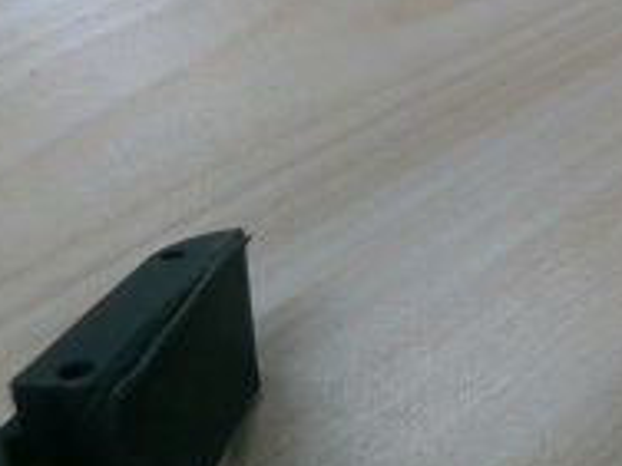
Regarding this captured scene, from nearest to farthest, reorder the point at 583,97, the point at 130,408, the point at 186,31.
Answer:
the point at 130,408 → the point at 583,97 → the point at 186,31

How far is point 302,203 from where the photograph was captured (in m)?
0.124

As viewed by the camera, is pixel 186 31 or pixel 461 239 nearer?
pixel 461 239

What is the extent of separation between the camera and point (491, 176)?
0.120m

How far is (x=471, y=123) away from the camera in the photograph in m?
0.125

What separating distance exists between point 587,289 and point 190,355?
0.063 m

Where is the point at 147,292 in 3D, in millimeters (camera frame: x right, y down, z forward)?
(-16, 6, 78)

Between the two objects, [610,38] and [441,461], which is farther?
[610,38]

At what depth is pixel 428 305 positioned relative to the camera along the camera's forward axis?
111mm

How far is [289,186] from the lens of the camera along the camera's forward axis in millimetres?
125

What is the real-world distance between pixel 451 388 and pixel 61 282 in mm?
64

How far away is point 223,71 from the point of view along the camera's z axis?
0.140 m

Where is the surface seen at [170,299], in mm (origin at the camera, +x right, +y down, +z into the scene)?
(-13, 7, 76)

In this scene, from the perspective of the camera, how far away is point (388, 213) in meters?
0.120

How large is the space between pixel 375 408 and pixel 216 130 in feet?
0.191

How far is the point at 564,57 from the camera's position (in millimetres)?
129

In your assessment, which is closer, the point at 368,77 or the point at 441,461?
the point at 441,461

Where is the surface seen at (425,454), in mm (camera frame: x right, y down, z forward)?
(16, 31, 101)

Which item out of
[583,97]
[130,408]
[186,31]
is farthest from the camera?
[186,31]

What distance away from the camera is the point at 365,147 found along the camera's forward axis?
0.416ft

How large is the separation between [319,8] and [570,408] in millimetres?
90

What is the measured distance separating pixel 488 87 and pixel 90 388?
9.1 cm

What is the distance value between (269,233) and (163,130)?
0.030m
